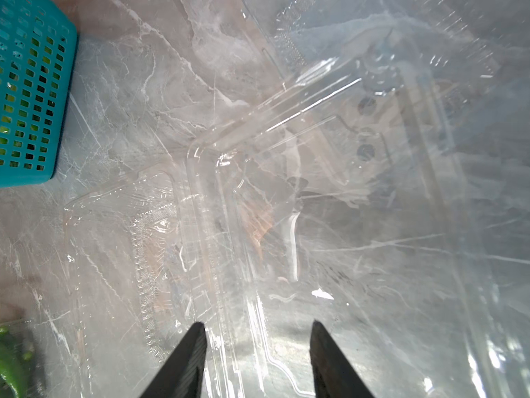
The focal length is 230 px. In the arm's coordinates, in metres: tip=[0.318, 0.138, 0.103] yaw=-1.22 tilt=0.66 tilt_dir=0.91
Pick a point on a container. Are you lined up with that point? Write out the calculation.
Container: at (306, 219)
Going straight down, the gripper lands at: (303, 282)
Offset right in the image ~ 0.003 m
Offset up in the image ~ 0.046 m
Image right, in the arm's axes = (cos(yaw), sin(yaw)) = (cos(-1.22), sin(-1.22)) = (0.344, -0.939)
Image up, in the arm's axes = (-sin(yaw), cos(yaw)) = (0.939, 0.344)
Move = offset right * image right + offset up * image up = 0.003 * (0.344, -0.939) + 0.046 * (0.939, 0.344) = (0.044, 0.013) m
Goal = tip + move = (0.318, 0.138) + (0.044, 0.013) = (0.362, 0.151) m
Distance to move = sqrt(0.044**2 + 0.013**2) = 0.046 m
Lined up (within 0.02 m)? 0.046 >= 0.02, so no
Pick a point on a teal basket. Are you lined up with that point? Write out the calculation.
Teal basket: at (5, 45)
Going straight down, the gripper lands at: (303, 282)
Offset right in the image ~ -0.277 m
Offset up in the image ~ 0.204 m
Image right, in the arm's axes = (cos(yaw), sin(yaw)) = (cos(-1.22), sin(-1.22)) = (0.344, -0.939)
Image up, in the arm's axes = (-sin(yaw), cos(yaw)) = (0.939, 0.344)
Move = offset right * image right + offset up * image up = -0.277 * (0.344, -0.939) + 0.204 * (0.939, 0.344) = (0.096, 0.330) m
Goal = tip + move = (0.318, 0.138) + (0.096, 0.330) = (0.414, 0.468) m
Distance to move = sqrt(0.096**2 + 0.330**2) = 0.344 m
Lined up (within 0.02 m)? 0.344 >= 0.02, so no
